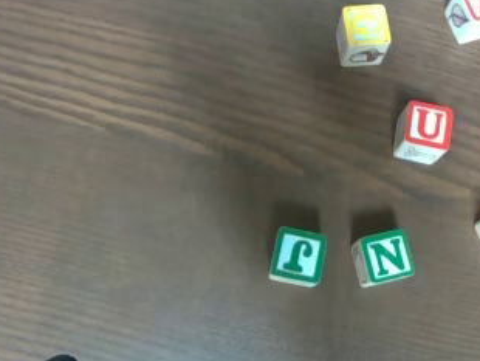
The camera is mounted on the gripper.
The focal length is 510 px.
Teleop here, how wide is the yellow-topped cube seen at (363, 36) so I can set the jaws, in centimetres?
3.6 cm

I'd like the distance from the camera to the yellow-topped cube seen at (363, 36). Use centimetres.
34.2 cm

